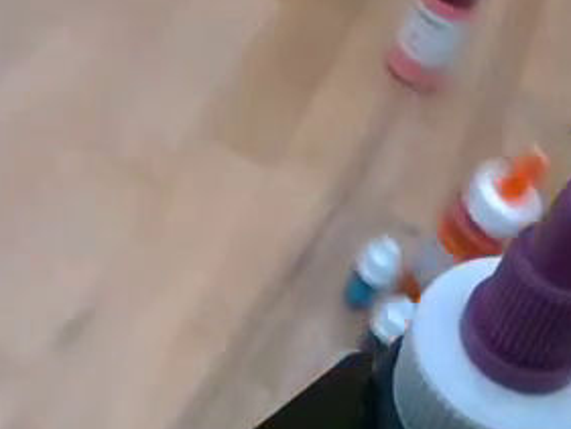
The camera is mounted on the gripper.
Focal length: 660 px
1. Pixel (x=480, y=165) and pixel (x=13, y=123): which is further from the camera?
Pixel (x=480, y=165).
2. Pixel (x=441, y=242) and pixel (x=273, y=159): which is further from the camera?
Pixel (x=273, y=159).
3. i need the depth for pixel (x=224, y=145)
37.0 cm.
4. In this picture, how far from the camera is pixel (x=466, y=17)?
37.8 cm.
